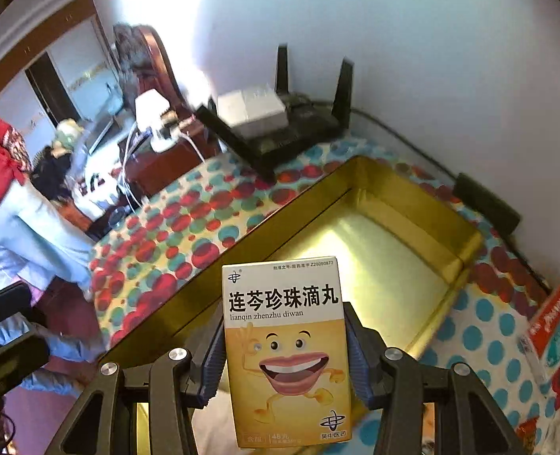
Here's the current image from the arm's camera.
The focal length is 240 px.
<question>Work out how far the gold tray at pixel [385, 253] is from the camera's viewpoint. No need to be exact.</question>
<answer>Maybe 218 millimeters.</answer>
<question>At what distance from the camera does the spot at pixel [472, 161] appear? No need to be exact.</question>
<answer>About 214 millimeters.</answer>
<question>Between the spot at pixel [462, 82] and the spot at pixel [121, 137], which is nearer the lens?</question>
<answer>Looks like the spot at pixel [462, 82].</answer>
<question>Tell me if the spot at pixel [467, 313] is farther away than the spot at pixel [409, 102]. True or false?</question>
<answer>False</answer>
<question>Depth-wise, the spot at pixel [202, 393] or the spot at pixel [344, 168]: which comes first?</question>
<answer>That's the spot at pixel [202, 393].</answer>
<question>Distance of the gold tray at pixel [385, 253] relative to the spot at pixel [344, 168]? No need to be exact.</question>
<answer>About 92 millimeters apart.</answer>
